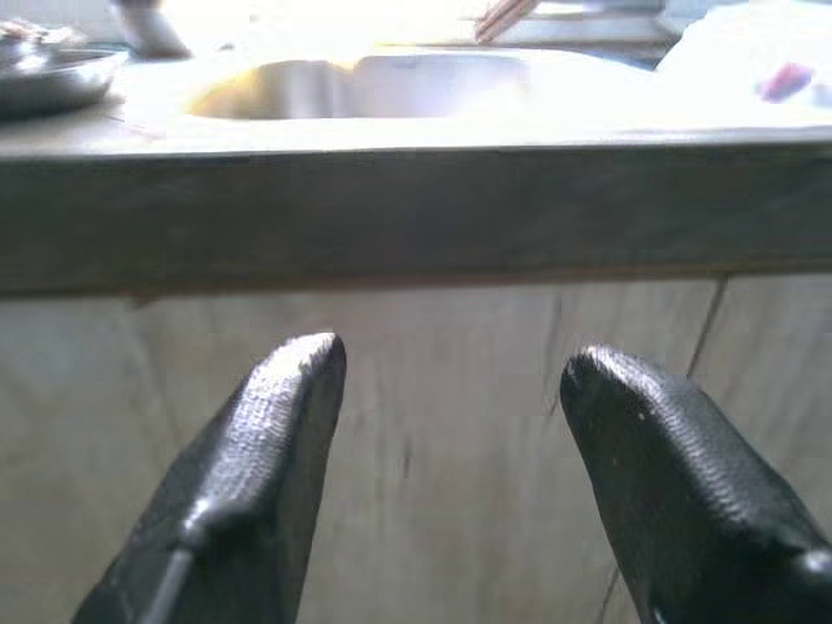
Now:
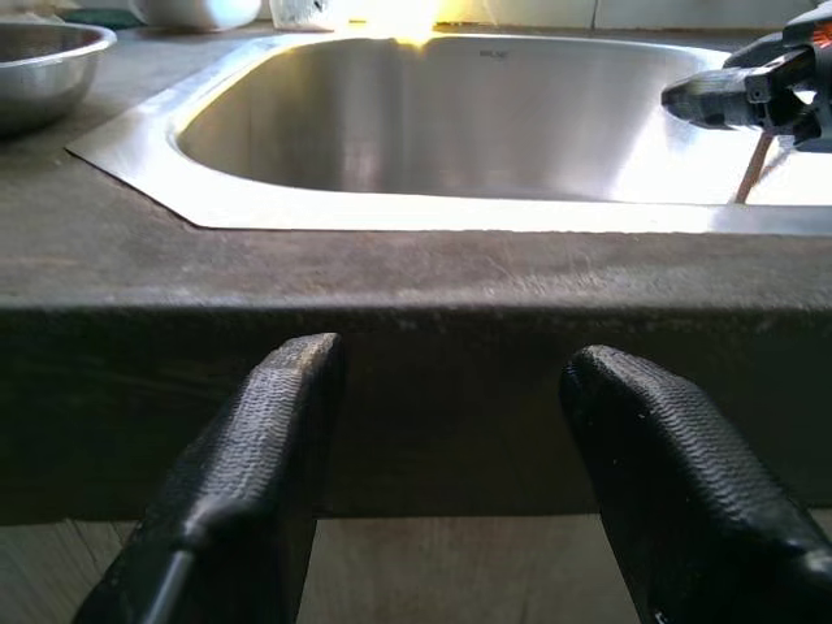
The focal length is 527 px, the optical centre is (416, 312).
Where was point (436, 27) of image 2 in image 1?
[359, 48]
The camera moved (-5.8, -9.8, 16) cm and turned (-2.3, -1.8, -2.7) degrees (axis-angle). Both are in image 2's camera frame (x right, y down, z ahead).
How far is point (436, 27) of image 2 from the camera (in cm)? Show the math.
In image 1: (359, 48)
Lens distortion: small
With the camera's turn undone = (359, 48) rotated by (2.3, 1.8, 2.7) degrees = (388, 20)
Shift in x = 388 − 436 = -48 px
Pixels from centre = 388 − 416 = -28 px
Depth = (focal length × move right − pixels from centre × move ahead) / shift = (527 × (-5.8) − (-28) × 16) / (-48) = (-3056.6 − (-448)) / (-48) = -2608.6 / (-48) = 54.3 cm
